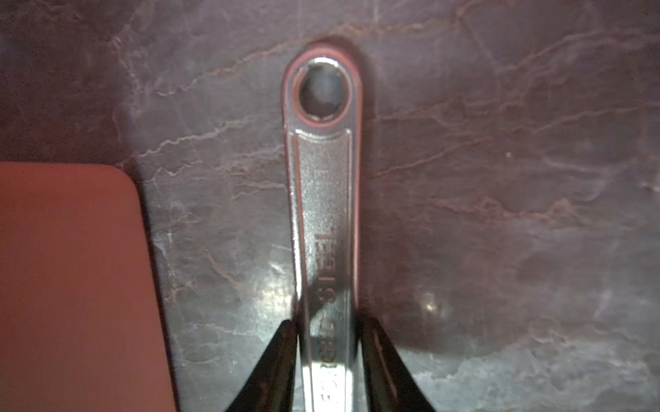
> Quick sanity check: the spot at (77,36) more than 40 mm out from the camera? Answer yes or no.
yes
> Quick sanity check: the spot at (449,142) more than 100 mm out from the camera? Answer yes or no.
no
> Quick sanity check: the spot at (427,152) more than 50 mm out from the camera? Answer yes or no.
yes
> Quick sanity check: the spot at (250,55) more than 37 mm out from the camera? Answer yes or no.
yes
